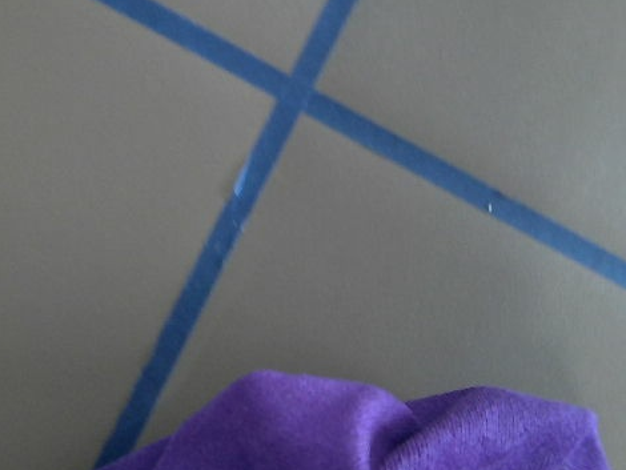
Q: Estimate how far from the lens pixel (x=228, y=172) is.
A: 26.6 centimetres
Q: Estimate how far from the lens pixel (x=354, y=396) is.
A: 18.9 centimetres
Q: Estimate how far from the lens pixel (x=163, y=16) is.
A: 26.5 centimetres
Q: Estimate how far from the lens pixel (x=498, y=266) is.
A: 28.5 centimetres
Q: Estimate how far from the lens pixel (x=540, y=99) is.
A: 29.3 centimetres
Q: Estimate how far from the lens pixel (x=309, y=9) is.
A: 27.7 centimetres
